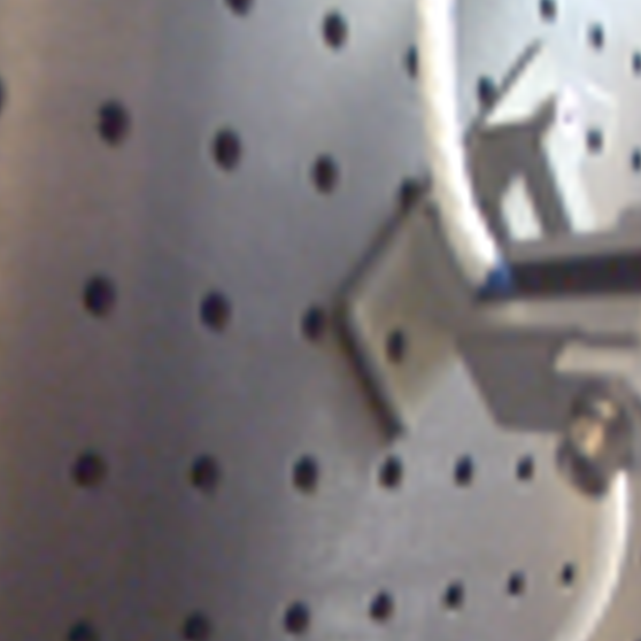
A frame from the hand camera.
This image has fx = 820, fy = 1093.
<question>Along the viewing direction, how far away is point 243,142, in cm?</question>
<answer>16.4</answer>
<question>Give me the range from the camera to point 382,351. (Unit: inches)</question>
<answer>7.2</answer>
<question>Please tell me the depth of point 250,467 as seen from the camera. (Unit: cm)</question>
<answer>16.7</answer>
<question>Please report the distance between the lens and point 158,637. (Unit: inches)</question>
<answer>6.1</answer>
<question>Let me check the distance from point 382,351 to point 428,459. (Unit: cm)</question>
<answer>2.8</answer>
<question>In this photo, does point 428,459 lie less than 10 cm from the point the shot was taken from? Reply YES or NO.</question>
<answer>NO</answer>
